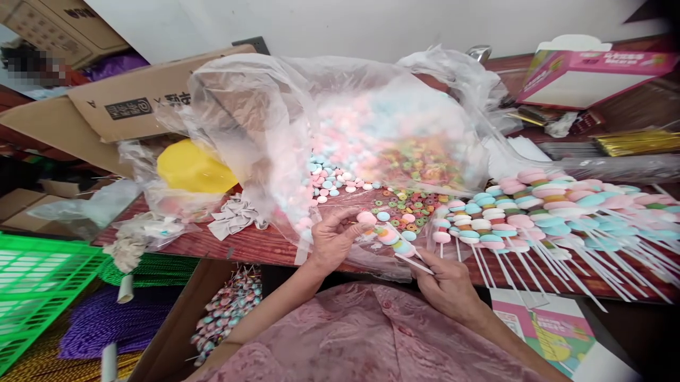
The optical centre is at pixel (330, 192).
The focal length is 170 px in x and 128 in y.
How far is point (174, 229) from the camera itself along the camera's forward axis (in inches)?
17.13

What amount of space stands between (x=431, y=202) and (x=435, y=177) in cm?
7.1

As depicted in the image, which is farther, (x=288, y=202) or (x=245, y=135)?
(x=288, y=202)

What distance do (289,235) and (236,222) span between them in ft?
0.525

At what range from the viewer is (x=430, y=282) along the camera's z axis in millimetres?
218

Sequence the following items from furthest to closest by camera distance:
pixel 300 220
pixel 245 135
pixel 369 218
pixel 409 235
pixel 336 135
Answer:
1. pixel 336 135
2. pixel 300 220
3. pixel 409 235
4. pixel 245 135
5. pixel 369 218

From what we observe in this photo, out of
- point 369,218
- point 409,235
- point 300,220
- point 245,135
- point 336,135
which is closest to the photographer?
point 369,218

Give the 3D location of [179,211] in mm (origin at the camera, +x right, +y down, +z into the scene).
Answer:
(-373, 61, 412)

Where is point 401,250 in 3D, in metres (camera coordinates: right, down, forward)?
(0.107, 0.115, 0.249)

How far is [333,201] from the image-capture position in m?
0.422

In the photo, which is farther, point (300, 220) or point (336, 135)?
point (336, 135)

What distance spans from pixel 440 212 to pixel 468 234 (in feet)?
0.215

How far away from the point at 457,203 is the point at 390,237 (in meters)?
0.190

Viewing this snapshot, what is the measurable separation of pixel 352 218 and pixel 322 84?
384 mm

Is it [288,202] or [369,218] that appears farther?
[288,202]

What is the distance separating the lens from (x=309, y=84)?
1.160 ft

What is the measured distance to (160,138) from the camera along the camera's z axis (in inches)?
20.95

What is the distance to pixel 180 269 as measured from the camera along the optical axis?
77.4cm

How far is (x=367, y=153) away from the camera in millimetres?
423

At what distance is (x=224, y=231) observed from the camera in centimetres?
41.3

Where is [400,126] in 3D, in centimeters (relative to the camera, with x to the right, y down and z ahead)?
(18.4, -22.9, 43.4)

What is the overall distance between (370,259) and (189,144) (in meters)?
0.532

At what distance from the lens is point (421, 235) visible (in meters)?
0.332
